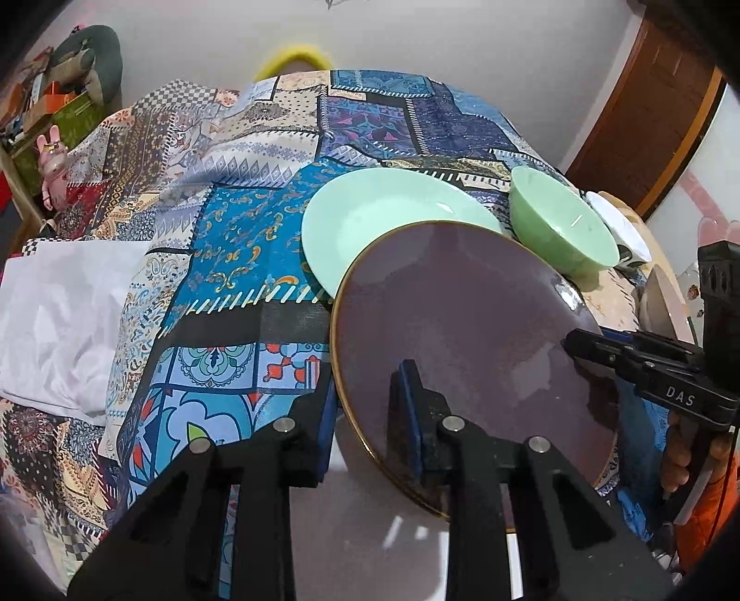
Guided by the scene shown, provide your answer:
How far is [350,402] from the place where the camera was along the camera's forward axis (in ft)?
0.357

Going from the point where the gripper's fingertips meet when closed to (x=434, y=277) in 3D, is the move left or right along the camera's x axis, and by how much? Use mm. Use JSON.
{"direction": "right", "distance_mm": 37}

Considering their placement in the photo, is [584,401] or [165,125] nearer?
[584,401]

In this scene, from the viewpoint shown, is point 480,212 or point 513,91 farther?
point 513,91

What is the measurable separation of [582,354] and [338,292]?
0.542 ft

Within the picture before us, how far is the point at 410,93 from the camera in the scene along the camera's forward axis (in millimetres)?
556

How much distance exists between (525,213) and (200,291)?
0.277 m

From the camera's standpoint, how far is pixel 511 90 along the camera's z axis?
1.247 m

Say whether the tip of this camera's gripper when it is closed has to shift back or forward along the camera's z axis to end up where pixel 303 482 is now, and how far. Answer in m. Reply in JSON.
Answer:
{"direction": "back", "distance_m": 0.066}

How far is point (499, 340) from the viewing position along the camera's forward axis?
0.515 feet

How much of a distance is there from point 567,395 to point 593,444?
0.126ft

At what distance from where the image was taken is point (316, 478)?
0.212 ft

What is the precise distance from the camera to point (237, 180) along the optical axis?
0.350 metres

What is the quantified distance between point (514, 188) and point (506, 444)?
0.227 m

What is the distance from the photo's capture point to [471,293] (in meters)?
0.167

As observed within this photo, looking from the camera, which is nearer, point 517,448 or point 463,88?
point 517,448

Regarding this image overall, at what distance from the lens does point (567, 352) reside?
16.1cm

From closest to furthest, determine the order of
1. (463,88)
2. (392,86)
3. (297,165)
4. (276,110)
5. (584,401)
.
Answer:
1. (584,401)
2. (297,165)
3. (276,110)
4. (392,86)
5. (463,88)

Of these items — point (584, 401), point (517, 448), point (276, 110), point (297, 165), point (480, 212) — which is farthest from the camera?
point (276, 110)

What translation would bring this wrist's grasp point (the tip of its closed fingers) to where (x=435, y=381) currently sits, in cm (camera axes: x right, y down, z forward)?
(3.2, 0.5, 0.1)

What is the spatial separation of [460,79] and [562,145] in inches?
46.12

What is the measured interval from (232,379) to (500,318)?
16.7cm

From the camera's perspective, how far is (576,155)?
165.4 cm

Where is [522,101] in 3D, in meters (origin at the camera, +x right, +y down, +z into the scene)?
(0.982, -1.286, 1.317)

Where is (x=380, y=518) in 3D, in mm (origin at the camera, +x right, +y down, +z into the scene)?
(5, 111, 112)

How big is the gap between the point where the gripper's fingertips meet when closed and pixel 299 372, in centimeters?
4.6

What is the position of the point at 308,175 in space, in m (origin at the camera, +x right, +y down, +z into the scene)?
(-0.071, -0.139, 0.295)
